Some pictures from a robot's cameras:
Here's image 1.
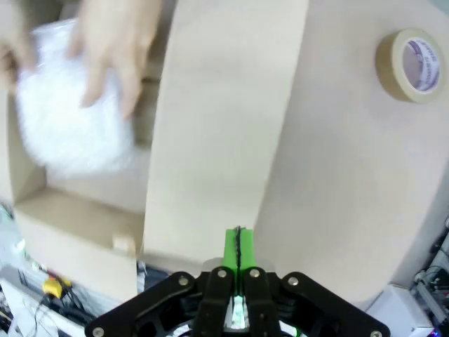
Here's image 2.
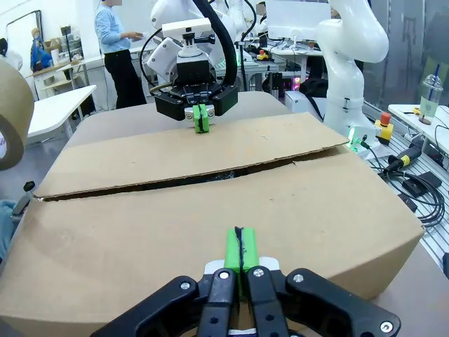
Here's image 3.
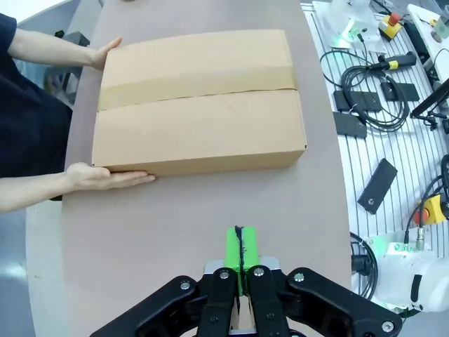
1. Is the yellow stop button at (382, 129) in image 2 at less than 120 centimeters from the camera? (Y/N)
Y
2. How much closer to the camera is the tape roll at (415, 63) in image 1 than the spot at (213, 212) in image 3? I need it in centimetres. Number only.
17.6
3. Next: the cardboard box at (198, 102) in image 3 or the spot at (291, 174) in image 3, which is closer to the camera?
cardboard box at (198, 102) in image 3
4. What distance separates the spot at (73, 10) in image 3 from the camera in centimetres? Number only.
186.8
